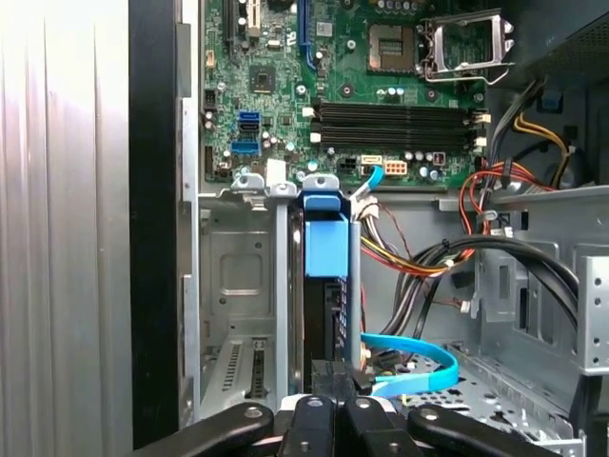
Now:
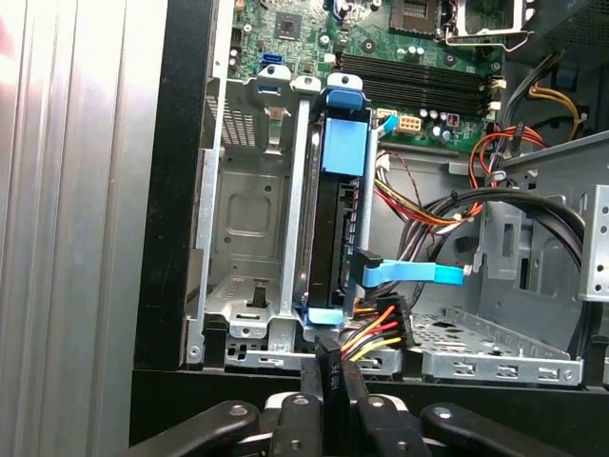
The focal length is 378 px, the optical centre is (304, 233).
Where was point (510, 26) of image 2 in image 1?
[490, 57]
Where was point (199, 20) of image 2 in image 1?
[163, 149]
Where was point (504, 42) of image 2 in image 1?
[485, 74]
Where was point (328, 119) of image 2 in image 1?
[307, 223]
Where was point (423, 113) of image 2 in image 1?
[409, 156]
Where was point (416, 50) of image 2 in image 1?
[396, 91]
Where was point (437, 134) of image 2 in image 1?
[424, 175]
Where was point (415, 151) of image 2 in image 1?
[404, 191]
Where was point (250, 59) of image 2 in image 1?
[227, 117]
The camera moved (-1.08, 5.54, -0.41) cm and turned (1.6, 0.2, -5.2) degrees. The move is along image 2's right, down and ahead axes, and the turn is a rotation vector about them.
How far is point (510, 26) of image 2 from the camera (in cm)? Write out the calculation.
Match in image 1: (490, 57)
Lens distortion: small
Corrected for the turn = (490, 57) rotated by (-1.6, -0.2, 5.2) degrees = (501, 87)
Shift in y = 87 − 26 = 61 px
Pixels from centre = 87 − 233 = -146 px
Depth = (focal length × move down − pixels from centre × move ahead) ÷ shift = (378 × 5.54 − (-146) × (-0.41)) ÷ 61 = (2094.12 − 59.86) ÷ 61 = 2034.26 ÷ 61 = 33.3 cm
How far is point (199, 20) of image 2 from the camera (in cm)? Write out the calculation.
Match in image 1: (163, 149)
Lens distortion: small
Corrected for the turn = (163, 149) rotated by (-1.6, -0.2, 5.2) degrees = (170, 148)
Shift in y = 148 − 20 = 128 px
Pixels from centre = 148 − 233 = -85 px
Depth = (focal length × move down − pixels from centre × move ahead) ÷ shift = (378 × 5.54 − (-85) × (-0.41)) ÷ 128 = (2094.12 − 34.85) ÷ 128 = 2059.27 ÷ 128 = 16.1 cm
